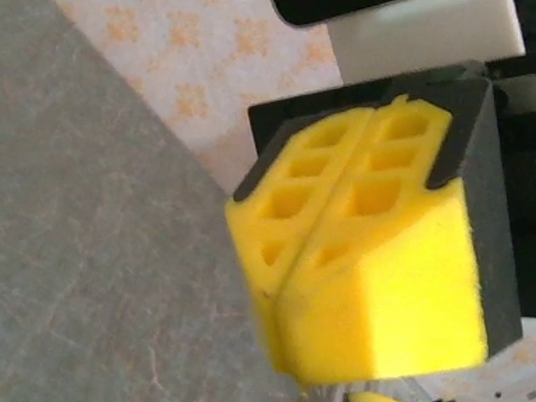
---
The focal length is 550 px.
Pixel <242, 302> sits 23.9 inches from the camera.
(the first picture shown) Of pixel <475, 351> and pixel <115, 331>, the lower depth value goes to pixel <475, 351>.
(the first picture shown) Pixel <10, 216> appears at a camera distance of 17.6 inches.
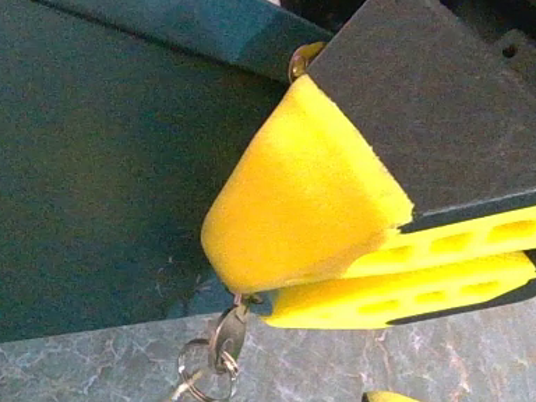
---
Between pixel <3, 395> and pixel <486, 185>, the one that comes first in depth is pixel <486, 185>.
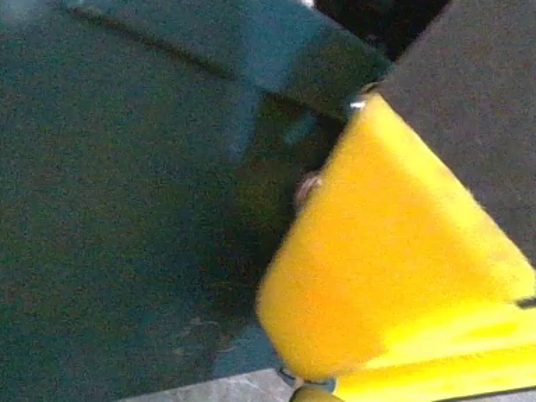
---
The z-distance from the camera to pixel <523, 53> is 2.9 inches.
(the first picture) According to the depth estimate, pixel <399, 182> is 3.8 inches from the camera.
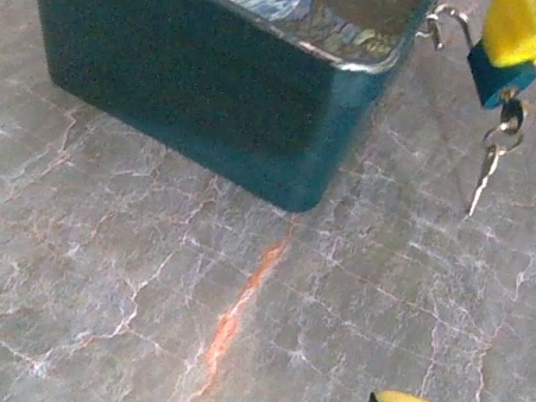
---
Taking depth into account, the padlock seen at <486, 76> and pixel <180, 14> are 4.7 inches apart.
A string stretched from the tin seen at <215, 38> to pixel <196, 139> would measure 1.8 inches.
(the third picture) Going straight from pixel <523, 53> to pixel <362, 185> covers 1.1 inches.
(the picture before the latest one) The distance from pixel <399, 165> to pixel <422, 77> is 0.5 inches.
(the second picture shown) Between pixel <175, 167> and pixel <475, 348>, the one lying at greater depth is pixel <475, 348>.
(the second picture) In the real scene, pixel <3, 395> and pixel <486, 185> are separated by 5.9 inches, point to point.
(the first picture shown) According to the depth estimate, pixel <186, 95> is 30.4 inches from the camera.
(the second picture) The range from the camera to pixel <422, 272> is 4.5 inches.
